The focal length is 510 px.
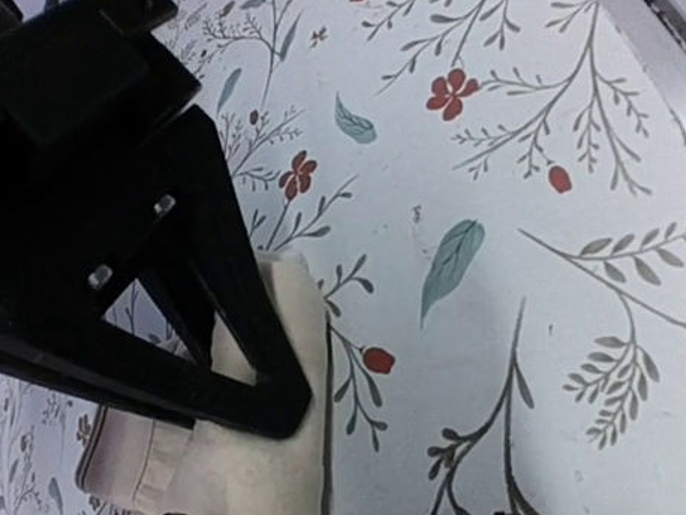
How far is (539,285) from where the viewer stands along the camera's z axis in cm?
12.0

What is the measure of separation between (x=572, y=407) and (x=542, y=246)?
0.134ft

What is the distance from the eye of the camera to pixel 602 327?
10.7 cm

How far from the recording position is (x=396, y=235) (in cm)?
15.0

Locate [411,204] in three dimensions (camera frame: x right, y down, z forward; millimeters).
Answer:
(20, -16, 151)

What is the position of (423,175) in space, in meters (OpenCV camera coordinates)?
(0.024, -0.025, 0.151)

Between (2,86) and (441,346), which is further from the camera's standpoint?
(441,346)

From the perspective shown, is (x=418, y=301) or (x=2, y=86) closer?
(x=2, y=86)

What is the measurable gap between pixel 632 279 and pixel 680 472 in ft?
0.149

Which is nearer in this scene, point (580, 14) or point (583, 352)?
point (583, 352)

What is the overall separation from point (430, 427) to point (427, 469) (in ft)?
0.036

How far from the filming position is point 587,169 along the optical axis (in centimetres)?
12.1

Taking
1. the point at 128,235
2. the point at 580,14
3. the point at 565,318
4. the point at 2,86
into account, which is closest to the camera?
the point at 2,86

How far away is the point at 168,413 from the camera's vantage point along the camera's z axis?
0.123 meters

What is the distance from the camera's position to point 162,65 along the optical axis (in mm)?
97

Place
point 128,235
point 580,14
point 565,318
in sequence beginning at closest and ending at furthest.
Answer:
point 128,235 < point 565,318 < point 580,14

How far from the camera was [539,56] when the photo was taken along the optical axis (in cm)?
13.9

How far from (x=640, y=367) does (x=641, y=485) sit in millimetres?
26

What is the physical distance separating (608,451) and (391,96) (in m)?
0.129

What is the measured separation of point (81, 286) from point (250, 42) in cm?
19.3

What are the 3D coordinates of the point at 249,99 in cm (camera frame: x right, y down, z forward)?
(-4.2, -7.2, 22.2)

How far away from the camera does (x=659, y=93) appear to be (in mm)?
114

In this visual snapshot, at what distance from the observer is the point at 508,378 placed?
11.7cm
